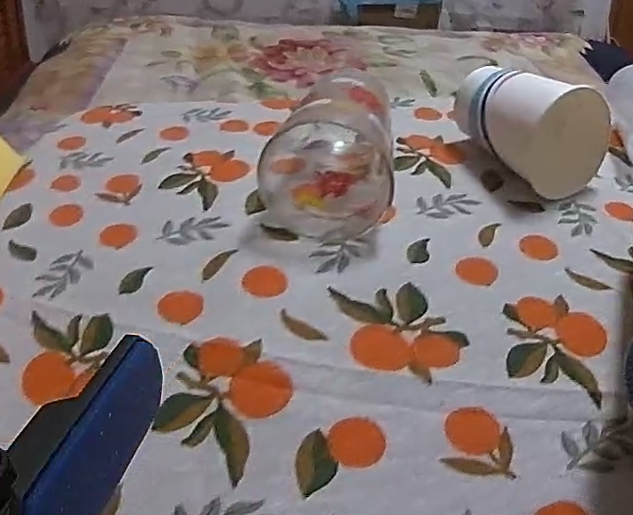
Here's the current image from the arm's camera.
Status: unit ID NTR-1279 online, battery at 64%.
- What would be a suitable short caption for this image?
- Two tipped-over containers on a fruit-print cloth
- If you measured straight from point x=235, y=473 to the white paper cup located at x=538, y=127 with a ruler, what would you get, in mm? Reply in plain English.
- Going straight from point x=235, y=473 to the white paper cup located at x=538, y=127 covers 226 mm.
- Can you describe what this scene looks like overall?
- A cloth printed with oranges and leaves is spread over a flat surface, with a flowery fabric visible behind it. A clear glass-like container and a white cup-shaped object lie on their sides on the cloth. A dark blue and black gripper part reaches in from the lower left.
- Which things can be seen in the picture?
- A clear container, a white cup-shaped object, an orange-print cloth, a flowery fabric and part of a blue and black gripper are in view.
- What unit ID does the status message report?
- NTR-1279
